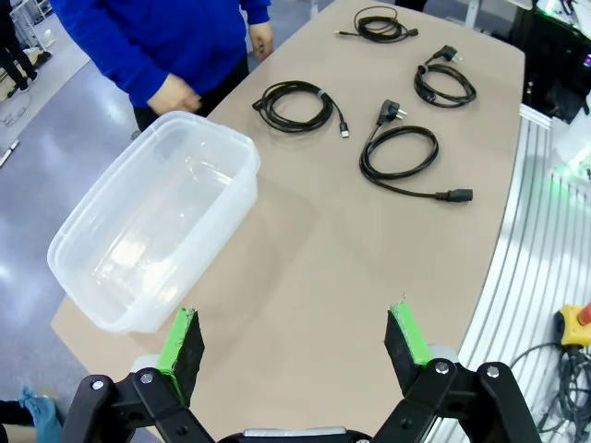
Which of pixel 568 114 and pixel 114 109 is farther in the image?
pixel 114 109

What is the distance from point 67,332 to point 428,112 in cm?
80.0

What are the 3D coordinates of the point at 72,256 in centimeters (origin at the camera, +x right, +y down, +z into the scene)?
(-35.4, 4.6, 45.0)

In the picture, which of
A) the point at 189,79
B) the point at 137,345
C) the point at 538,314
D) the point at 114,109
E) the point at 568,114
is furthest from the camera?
the point at 114,109

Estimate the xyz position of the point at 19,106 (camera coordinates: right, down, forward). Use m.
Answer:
(-2.918, -1.280, 2.506)

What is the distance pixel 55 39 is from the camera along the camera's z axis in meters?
3.13

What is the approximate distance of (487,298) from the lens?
57.7 cm

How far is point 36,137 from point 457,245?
121.99 inches

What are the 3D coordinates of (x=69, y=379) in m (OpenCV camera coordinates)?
(-1.117, 0.756, 1.268)

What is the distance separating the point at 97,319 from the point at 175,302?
12.6 cm

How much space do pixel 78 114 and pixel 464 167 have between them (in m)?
2.74

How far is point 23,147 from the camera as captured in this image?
2151mm

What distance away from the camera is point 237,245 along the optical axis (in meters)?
0.52

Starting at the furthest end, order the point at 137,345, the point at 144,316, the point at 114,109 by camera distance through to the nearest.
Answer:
1. the point at 114,109
2. the point at 137,345
3. the point at 144,316

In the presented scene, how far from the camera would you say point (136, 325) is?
38.3cm

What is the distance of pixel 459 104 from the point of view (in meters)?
0.61

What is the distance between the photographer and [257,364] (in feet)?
1.42

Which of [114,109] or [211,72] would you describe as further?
[114,109]

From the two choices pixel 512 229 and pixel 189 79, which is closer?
pixel 512 229

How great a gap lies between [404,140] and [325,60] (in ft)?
0.97

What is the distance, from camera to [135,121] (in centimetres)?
202.4

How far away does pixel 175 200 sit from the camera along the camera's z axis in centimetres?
55.6

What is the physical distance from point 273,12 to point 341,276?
9.101 feet
